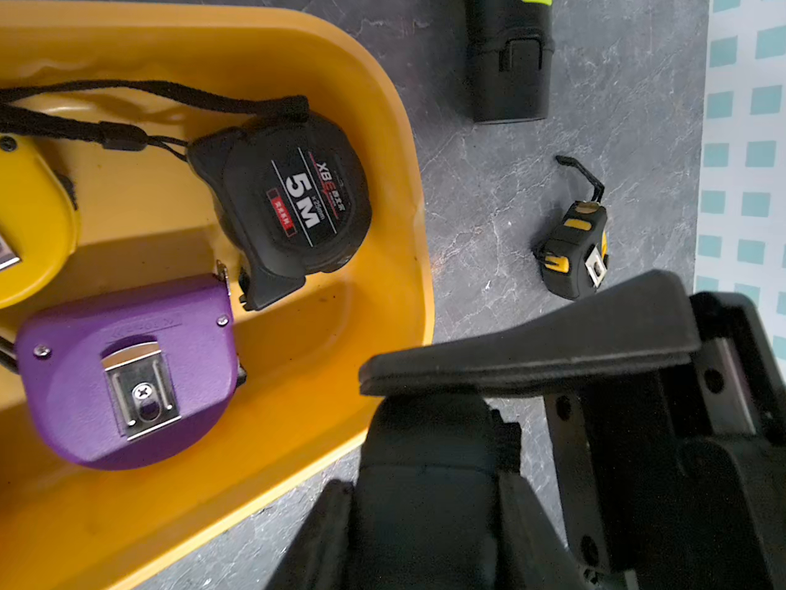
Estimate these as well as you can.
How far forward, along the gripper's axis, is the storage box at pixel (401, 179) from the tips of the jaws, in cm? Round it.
~12cm
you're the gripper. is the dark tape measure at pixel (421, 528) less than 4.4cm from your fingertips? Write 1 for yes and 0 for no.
1
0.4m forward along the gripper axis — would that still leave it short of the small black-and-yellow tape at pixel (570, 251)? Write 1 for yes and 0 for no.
0
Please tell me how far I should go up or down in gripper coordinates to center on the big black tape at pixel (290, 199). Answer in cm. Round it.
3cm up
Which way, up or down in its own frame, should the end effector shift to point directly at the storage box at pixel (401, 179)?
up
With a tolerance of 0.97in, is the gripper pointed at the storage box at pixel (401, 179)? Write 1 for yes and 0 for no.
0
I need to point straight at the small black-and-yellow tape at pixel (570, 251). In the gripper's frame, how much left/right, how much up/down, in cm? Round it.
12cm right / 4cm down
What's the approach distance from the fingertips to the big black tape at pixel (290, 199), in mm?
~107mm
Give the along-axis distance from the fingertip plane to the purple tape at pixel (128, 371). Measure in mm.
~64mm
